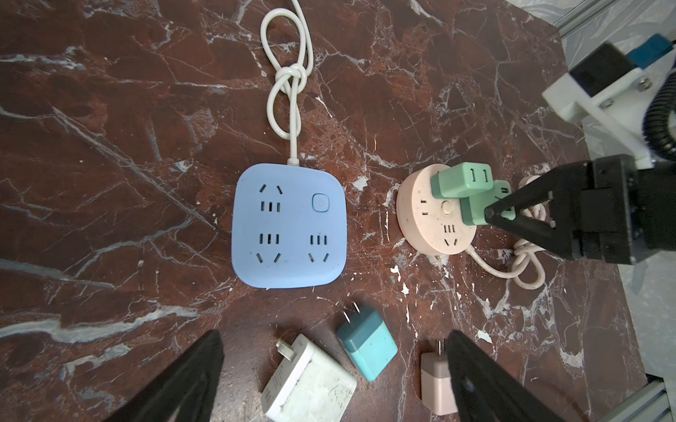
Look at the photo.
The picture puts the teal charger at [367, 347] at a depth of 212 mm.
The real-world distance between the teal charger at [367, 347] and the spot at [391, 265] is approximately 87 mm.
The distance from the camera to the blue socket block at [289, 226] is 201 mm.
